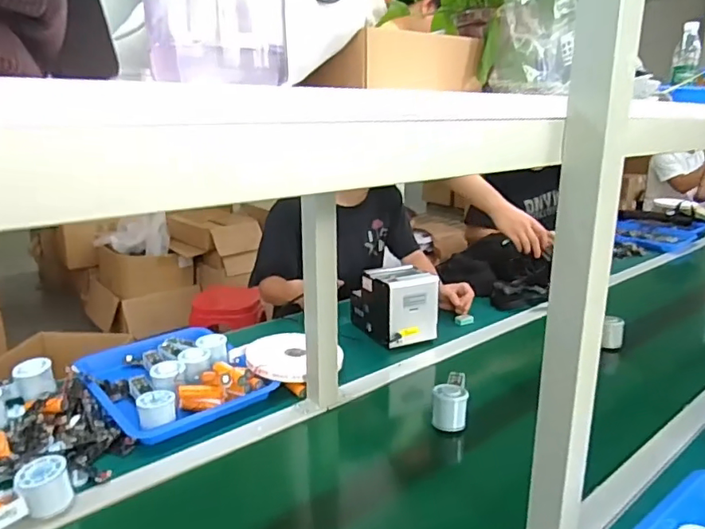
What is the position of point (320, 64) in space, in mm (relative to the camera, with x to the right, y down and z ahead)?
(-32, -200, 539)

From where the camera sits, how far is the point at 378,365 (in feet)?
3.641

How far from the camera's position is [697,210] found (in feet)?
6.876

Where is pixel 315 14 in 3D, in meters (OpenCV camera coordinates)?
(-0.032, -0.223, 0.480)

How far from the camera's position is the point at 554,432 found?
53.6 centimetres

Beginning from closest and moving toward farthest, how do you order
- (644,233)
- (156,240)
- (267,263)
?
(267,263) < (644,233) < (156,240)

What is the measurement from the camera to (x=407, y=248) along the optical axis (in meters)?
1.614

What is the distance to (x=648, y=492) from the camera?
66.7 cm

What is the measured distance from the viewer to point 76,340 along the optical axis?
2022 millimetres

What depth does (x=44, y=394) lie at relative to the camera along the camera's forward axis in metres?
0.891

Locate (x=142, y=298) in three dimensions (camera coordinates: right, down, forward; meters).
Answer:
(-1.070, 0.173, 2.762)

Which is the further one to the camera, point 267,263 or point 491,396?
point 267,263

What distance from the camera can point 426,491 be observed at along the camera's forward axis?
1.116 meters

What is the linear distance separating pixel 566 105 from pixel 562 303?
7.18 inches

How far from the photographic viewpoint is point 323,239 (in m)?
0.834

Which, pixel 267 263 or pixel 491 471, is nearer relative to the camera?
pixel 491 471

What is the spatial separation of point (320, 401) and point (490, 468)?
420 mm

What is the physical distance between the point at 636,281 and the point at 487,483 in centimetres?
167.0

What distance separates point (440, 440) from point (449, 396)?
7.9 centimetres

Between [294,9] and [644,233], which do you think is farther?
[644,233]

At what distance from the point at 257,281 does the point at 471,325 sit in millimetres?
615

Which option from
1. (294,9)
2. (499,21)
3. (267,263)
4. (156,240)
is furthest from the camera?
(156,240)

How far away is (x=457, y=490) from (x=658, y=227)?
1571mm
